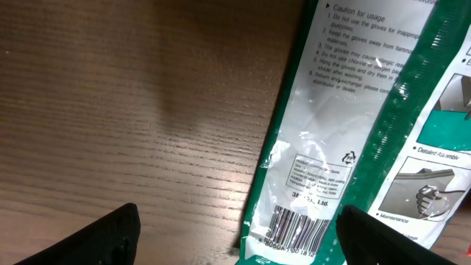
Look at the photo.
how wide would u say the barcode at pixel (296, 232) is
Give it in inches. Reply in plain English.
Maybe 1.4 inches.
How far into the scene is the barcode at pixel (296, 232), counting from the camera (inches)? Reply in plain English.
About 6.0 inches.
